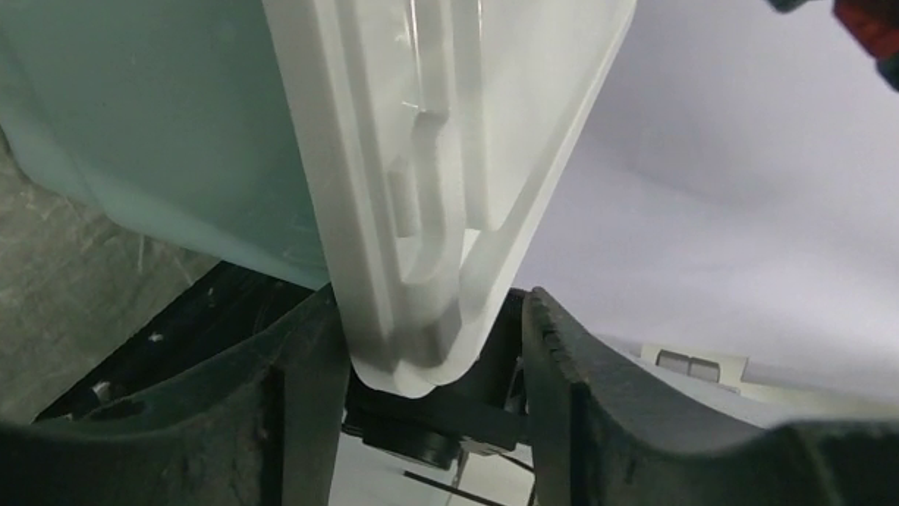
<question>How far forward along the gripper's axis does the white lid sit relative to the gripper's fingertips?</question>
<answer>About 1.8 cm, forward only.</answer>
<question>Are the gripper and the white lid aligned to within 4 cm? True or false?</question>
<answer>false</answer>
